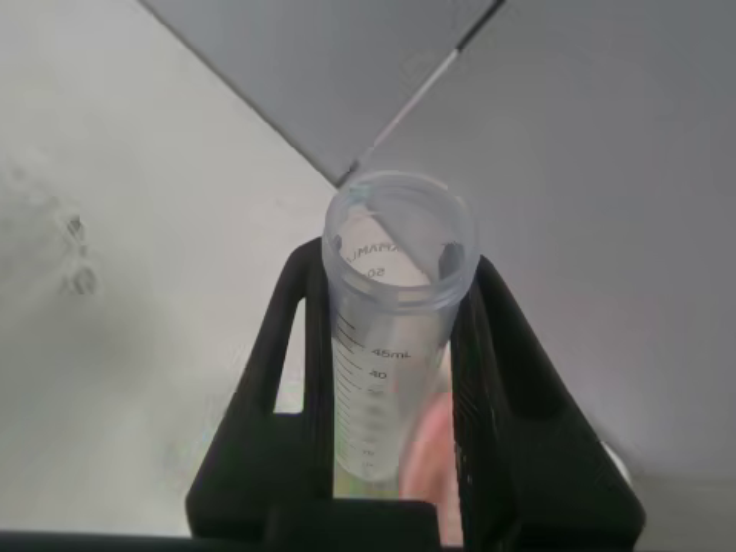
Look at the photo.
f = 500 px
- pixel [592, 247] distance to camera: 32 cm
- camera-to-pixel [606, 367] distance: 40 cm
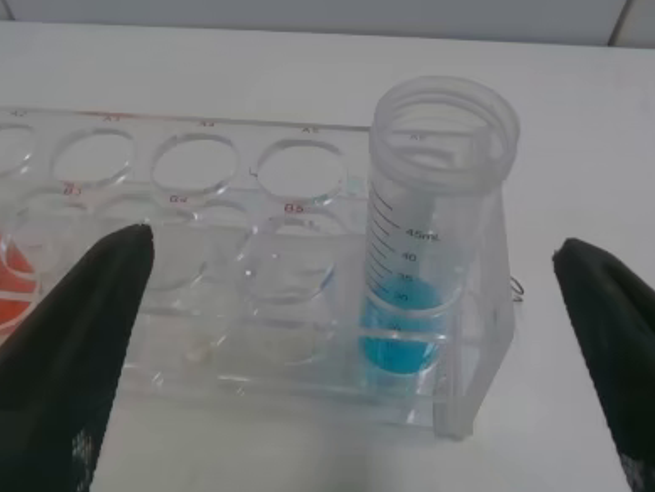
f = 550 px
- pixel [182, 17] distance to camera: 37 cm
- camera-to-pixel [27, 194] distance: 18 cm
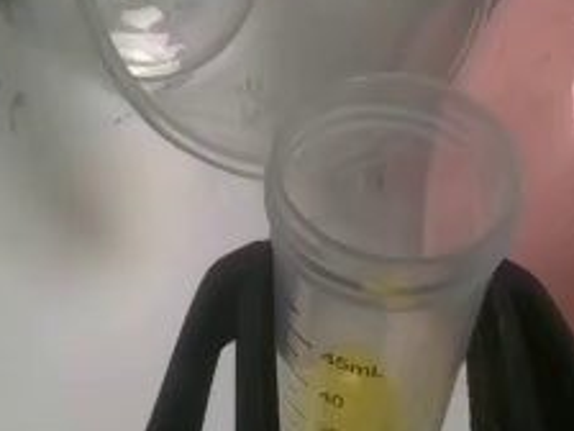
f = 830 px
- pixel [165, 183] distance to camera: 26 cm
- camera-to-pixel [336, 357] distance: 11 cm
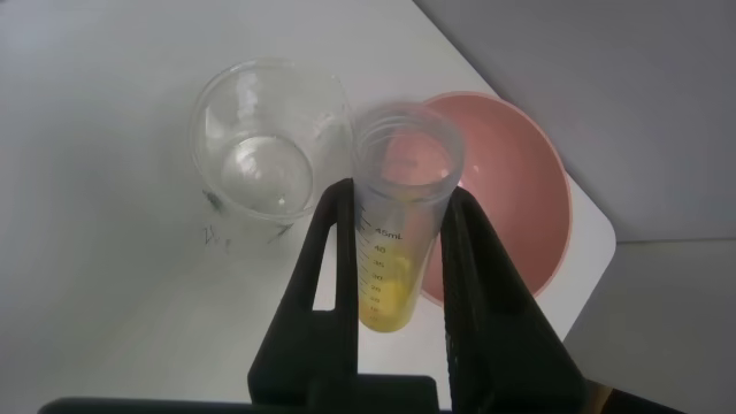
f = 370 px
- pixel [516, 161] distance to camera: 29 cm
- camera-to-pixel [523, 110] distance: 35 cm
